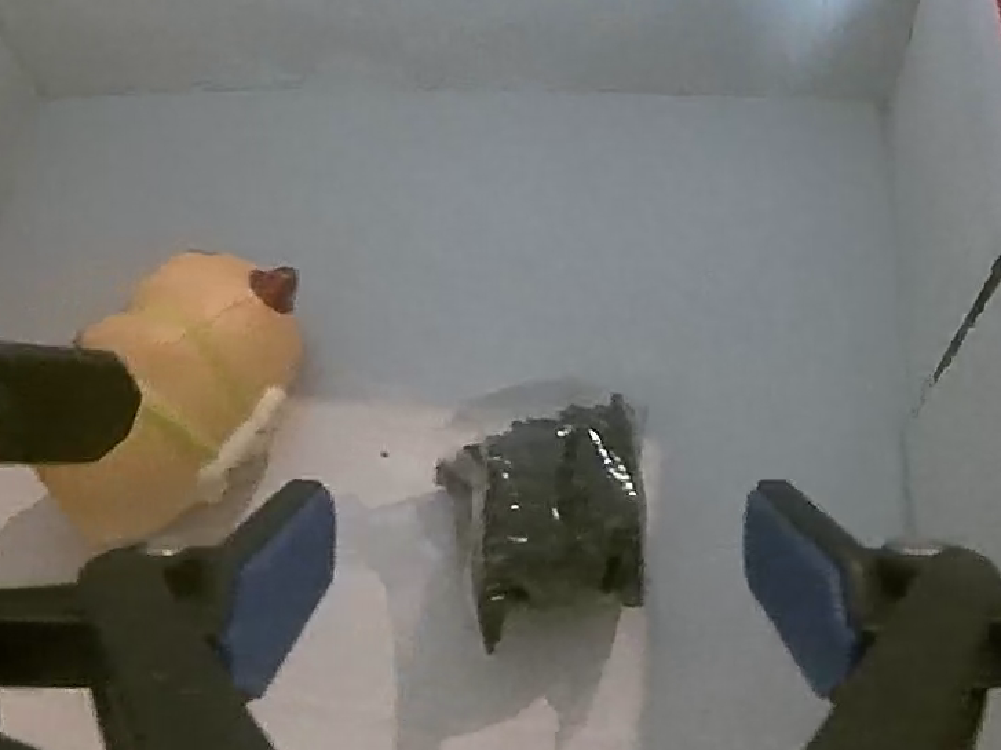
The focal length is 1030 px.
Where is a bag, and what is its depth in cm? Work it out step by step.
Pixel: (561, 515)
Opposite edges: (462, 547), (644, 496)
Size in pixels = √((644 - 462)² + (547 - 496)²) = 189 px
Physical size ≈ 3.8 cm
Depth = focal length × physical size / size in pixels = 1030 × 3.8 / 189 = 20.7 cm
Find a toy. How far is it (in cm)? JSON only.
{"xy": [196, 384], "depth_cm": 19.9}
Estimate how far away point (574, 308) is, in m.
0.243
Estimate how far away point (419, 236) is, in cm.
25.7
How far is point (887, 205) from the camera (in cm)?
25.0
